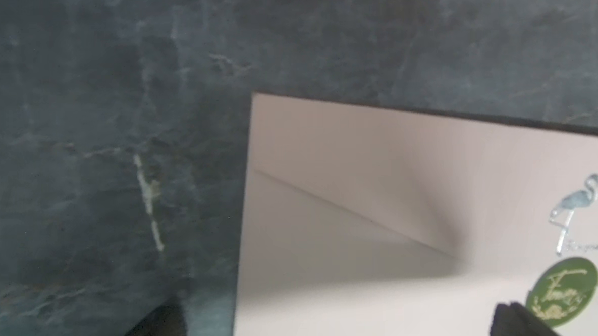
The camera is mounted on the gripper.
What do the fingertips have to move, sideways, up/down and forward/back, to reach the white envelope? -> About 1.9 cm to the right, 1.6 cm up and 1.5 cm forward.
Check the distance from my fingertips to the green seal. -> The fingertips are 8.9 cm from the green seal.
